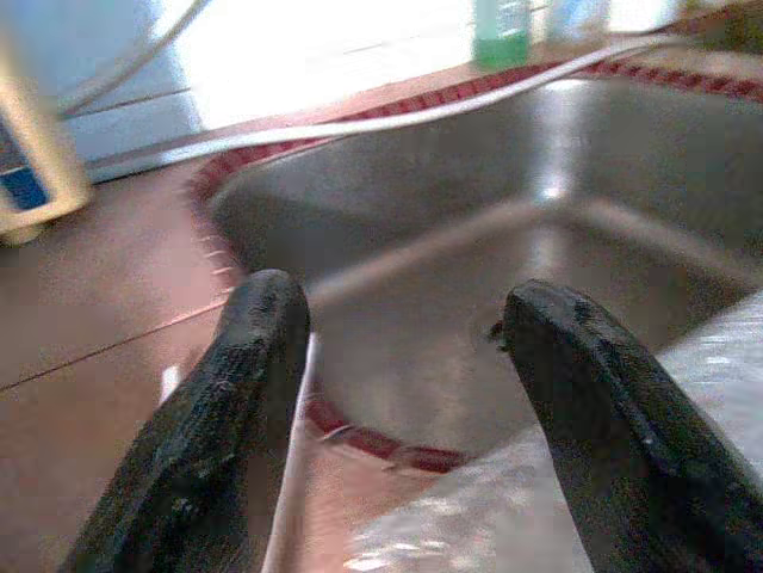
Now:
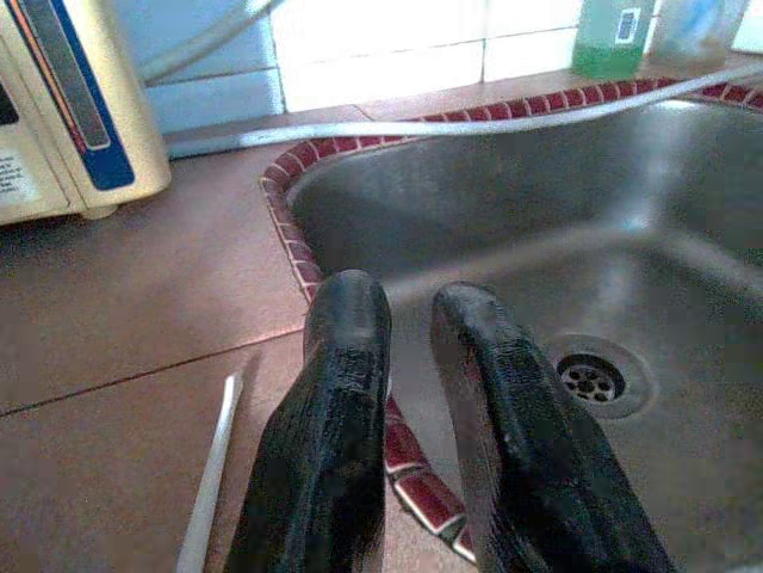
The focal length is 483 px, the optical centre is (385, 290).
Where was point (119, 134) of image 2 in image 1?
[32, 158]
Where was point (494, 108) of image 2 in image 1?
[399, 103]
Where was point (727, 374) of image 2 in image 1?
[643, 317]
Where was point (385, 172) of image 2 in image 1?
[305, 173]
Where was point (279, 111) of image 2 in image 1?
[198, 129]
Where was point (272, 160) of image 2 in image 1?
[191, 174]
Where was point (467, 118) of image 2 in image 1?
[376, 116]
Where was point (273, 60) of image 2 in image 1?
[184, 82]
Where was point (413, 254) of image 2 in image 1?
[345, 249]
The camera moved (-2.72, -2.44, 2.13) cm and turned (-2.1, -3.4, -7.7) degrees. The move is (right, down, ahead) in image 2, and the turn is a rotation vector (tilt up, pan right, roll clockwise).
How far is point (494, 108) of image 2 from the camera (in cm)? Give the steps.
In image 1: (399, 103)
Lens distortion: small
Without the rotation = (399, 103) rotated by (2.1, 3.4, 7.7) degrees = (455, 87)
Parallax in x = 455 - 494 = -39 px
Pixels from centre = 455 - 385 = 70 px
Depth = (focal length * move right - pixels from centre * move ahead) / parallax = (483 * (-2.72) - 70 * 2.13) / (-39) = (-1313.76 - 149.1) / (-39) = -1462.86 / (-39) = 37.5 cm
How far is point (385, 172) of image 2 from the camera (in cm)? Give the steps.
In image 1: (305, 173)
Lens distortion: small
Without the rotation = (305, 173) rotated by (2.1, 3.4, 7.7) degrees = (351, 147)
Parallax in x = 351 - 385 = -34 px
Pixels from centre = 351 - 385 = -34 px
Depth = (focal length * move right - pixels from centre * move ahead) / parallax = (483 * (-2.72) - (-34) * 2.13) / (-34) = (-1313.76 - (-72.42)) / (-34) = -1241.34 / (-34) = 36.5 cm
